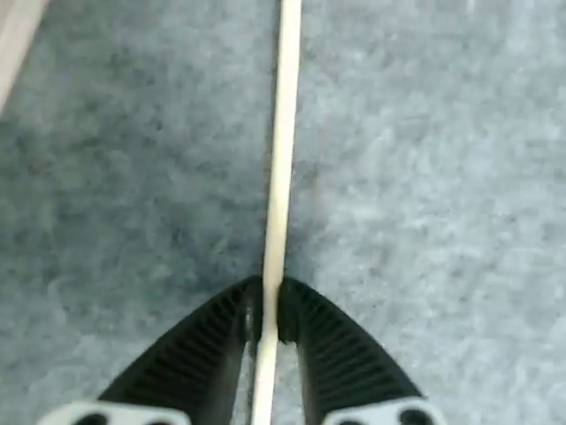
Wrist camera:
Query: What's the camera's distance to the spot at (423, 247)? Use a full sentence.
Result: Measured from the camera, the spot at (423, 247) is 11.6cm away.
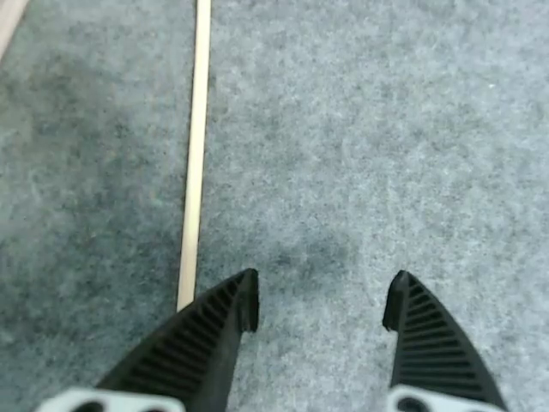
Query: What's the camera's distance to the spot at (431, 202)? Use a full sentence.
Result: Measured from the camera, the spot at (431, 202) is 15.2cm away.
